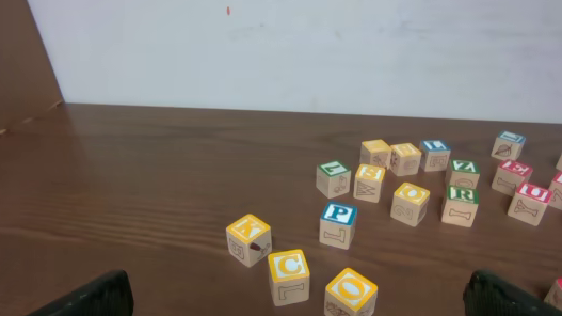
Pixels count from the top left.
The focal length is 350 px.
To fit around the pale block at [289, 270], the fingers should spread 0.032 m.
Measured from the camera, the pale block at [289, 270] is 0.274 m away.
